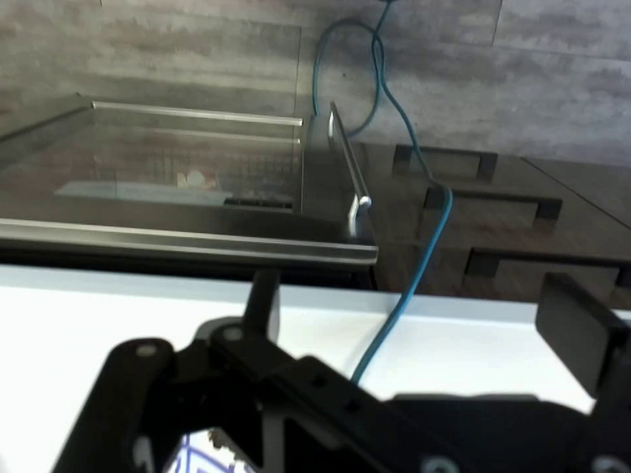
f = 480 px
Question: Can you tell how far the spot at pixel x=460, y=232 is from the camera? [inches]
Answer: 25.3 in.

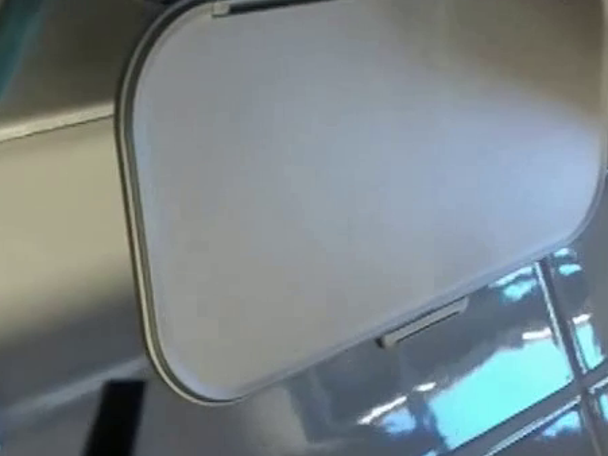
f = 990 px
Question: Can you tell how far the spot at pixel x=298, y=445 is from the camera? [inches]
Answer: 17.5 in.

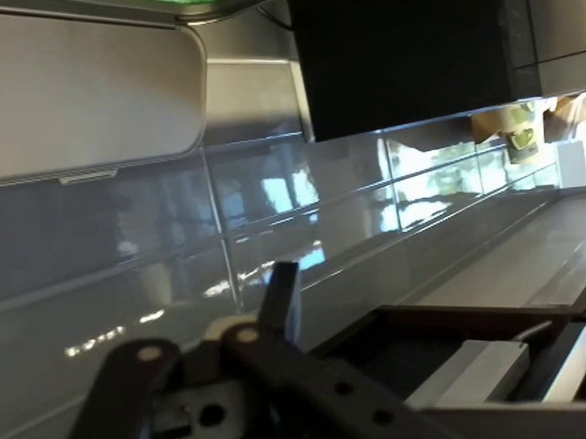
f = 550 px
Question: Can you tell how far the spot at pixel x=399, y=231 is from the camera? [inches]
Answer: 40.1 in.

